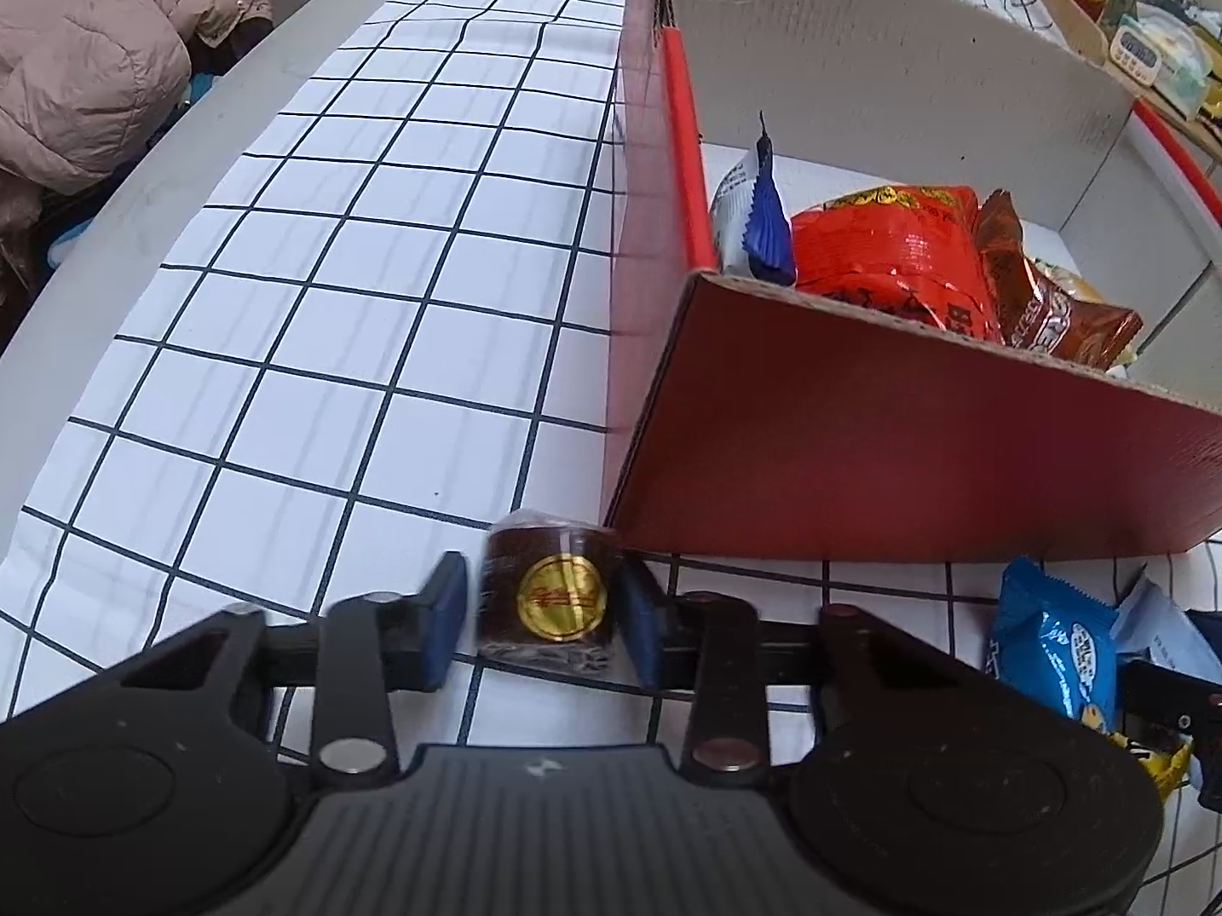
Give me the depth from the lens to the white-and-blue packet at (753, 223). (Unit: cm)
The depth is 13.8 centimeters.
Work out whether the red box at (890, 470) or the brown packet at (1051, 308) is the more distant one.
The brown packet sits farther back.
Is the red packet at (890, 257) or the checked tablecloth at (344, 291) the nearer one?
Pretty sure it's the red packet.
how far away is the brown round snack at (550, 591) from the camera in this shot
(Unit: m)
Roughly 0.134 meters.
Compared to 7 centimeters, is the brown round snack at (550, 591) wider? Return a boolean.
False
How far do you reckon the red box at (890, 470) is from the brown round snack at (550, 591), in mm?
Estimated: 77 millimeters.
